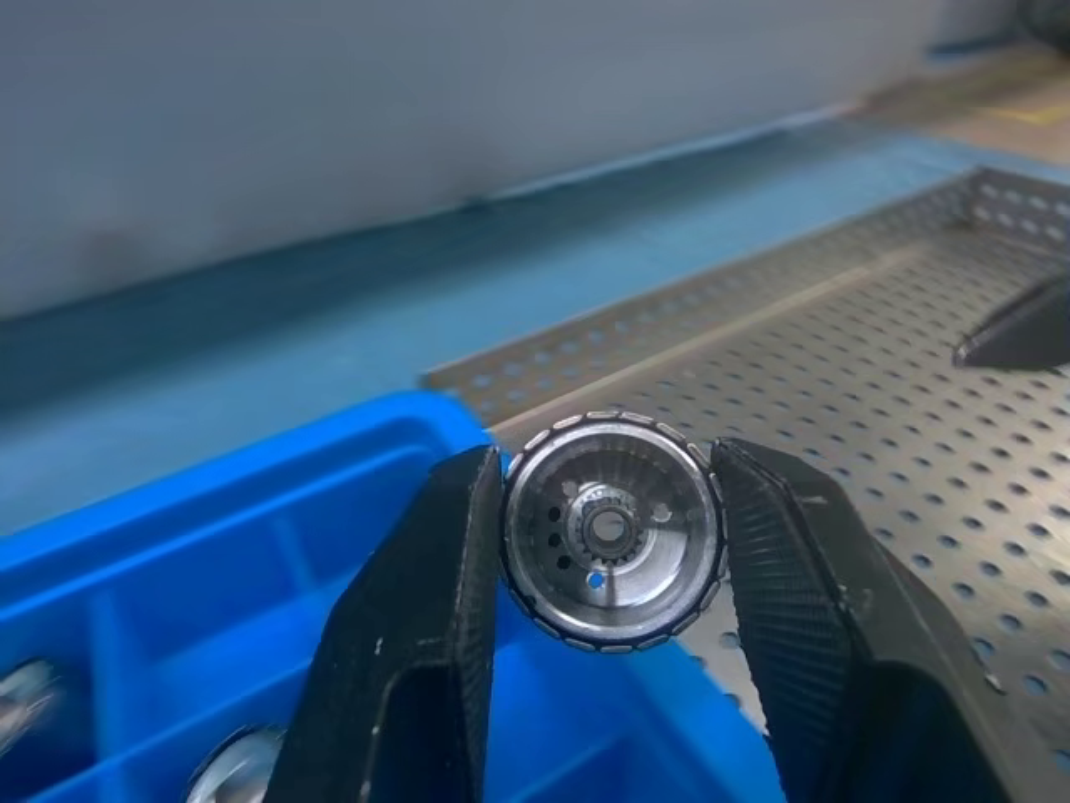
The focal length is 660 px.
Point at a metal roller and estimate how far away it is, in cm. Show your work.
Location: (614, 526)
Edge pixels: (613, 414), (613, 651)
Size in pixels = 651 - 414 = 237 px
Real size ≈ 3.7 cm
Distance = focal length * real size / size in pixels = 660 * 3.7 / 237 = 10.3 cm
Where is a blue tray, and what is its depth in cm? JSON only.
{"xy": [179, 594], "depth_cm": 19.1}
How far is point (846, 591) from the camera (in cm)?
6.6
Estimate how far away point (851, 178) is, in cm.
51.0
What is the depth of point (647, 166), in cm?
55.8
